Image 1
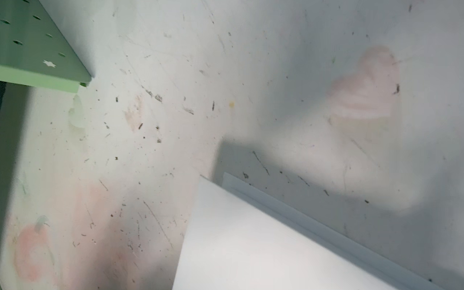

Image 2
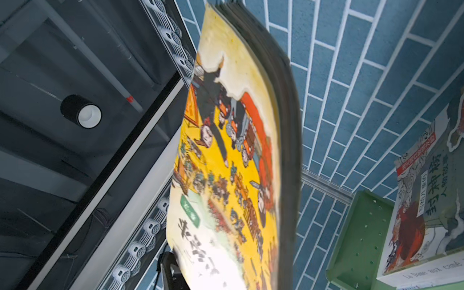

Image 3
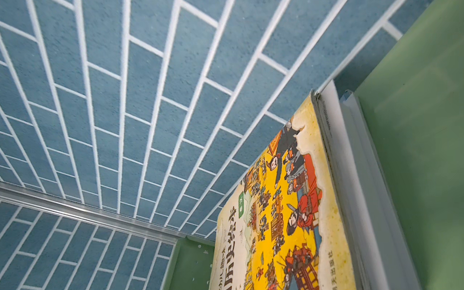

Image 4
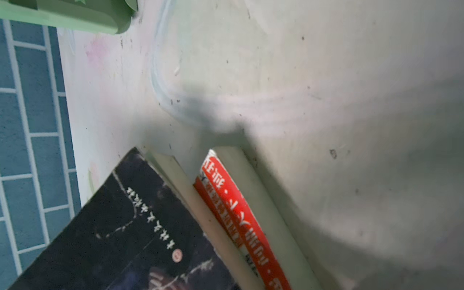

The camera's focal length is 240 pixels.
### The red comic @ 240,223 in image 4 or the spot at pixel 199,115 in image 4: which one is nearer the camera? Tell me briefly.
The red comic @ 240,223 in image 4, it seems.

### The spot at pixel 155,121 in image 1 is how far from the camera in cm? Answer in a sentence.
I'd say 23.0 cm.

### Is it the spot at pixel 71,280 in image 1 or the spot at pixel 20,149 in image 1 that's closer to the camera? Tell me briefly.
The spot at pixel 71,280 in image 1.

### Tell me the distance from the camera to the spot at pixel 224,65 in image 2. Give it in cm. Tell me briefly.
Roughly 14.5 cm.

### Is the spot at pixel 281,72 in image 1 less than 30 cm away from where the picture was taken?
Yes

